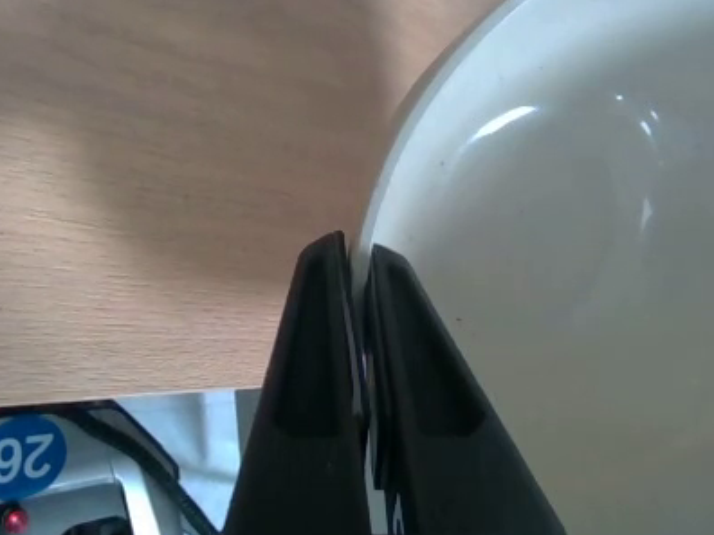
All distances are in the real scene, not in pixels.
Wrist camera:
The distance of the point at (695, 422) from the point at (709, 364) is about 0.017 m.
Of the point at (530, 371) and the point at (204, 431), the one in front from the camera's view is the point at (530, 371).
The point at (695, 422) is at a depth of 0.171 m.
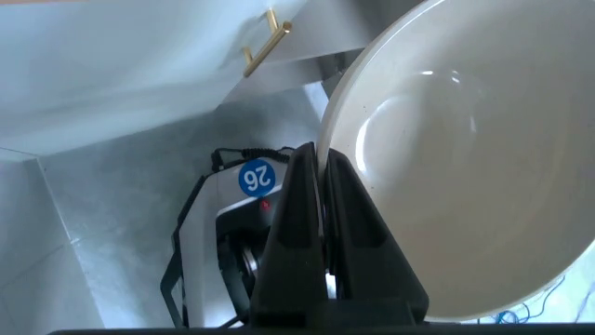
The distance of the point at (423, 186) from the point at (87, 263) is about 0.838 m.
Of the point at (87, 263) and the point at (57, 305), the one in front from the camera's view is the point at (57, 305).
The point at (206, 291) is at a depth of 0.678 m.
